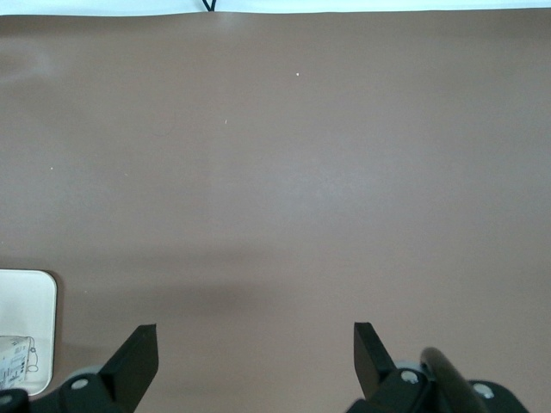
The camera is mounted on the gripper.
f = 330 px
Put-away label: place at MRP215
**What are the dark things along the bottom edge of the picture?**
They are the black fingers of the gripper.

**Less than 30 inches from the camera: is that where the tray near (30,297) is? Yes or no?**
Yes

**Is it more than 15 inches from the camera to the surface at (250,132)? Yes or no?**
Yes

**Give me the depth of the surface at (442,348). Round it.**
24 inches

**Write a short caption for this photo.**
Gripper above a mostly bare surface

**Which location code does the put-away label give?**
MRP215

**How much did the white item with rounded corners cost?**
The photo doesn't show what it cost, so I can't tell.

